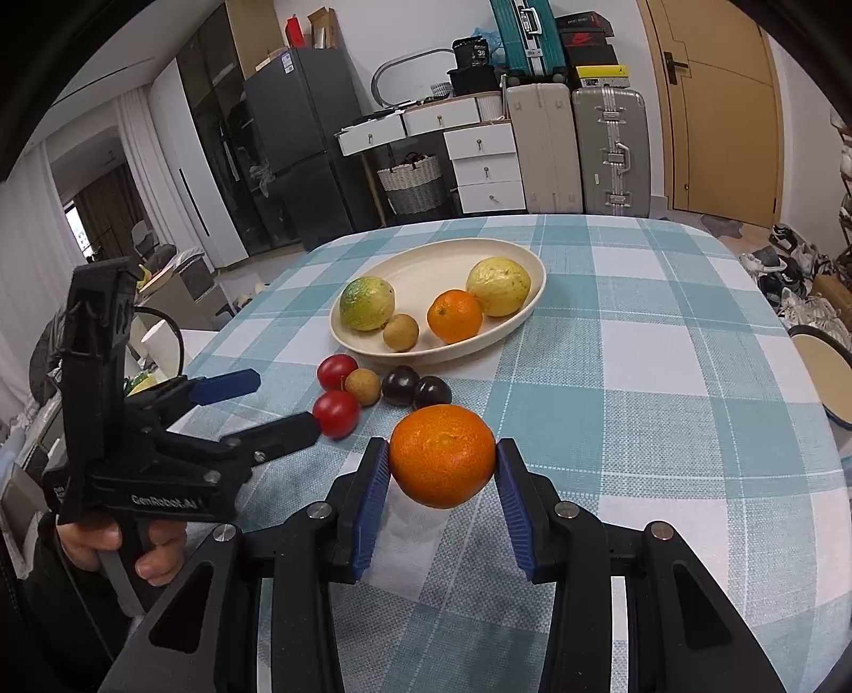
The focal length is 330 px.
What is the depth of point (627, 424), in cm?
16.2
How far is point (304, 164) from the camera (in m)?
1.567
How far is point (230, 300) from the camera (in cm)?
192.7
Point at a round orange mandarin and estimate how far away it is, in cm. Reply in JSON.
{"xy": [442, 456], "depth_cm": 10.6}
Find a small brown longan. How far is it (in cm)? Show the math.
Pixel: (401, 332)
Edges: (385, 325), (417, 341)
Apparent size = √((417 - 385)² + (341 - 325)²) = 36 px
True size ≈ 2.8 cm
Distance = focal length · true size / apparent size = 330 · 2.8 / 36 = 25.7 cm
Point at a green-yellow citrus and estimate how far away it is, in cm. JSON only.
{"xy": [368, 303], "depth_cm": 26.2}
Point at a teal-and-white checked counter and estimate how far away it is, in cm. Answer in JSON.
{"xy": [666, 373], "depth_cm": 17.6}
